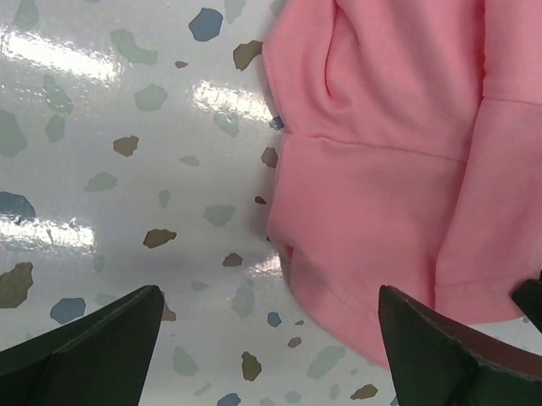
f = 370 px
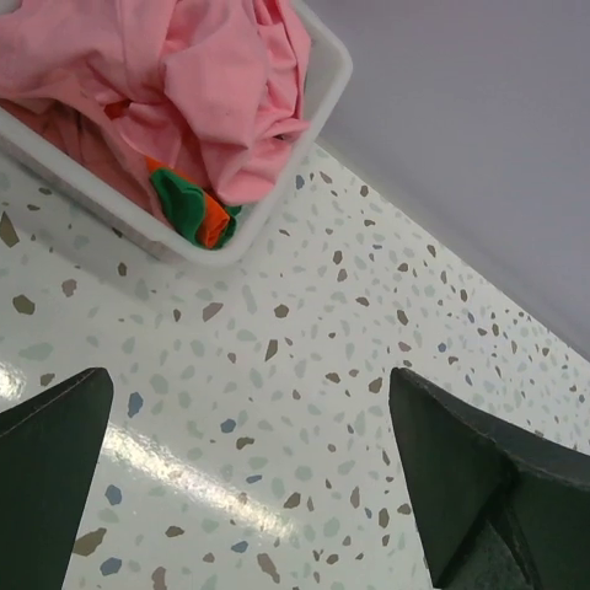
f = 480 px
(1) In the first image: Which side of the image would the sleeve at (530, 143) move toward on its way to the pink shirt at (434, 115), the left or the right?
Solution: left
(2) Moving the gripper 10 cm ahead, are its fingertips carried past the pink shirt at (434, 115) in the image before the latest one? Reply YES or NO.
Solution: YES
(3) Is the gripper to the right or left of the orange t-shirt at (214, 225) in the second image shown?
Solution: right
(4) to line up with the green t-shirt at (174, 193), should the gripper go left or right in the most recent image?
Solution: left
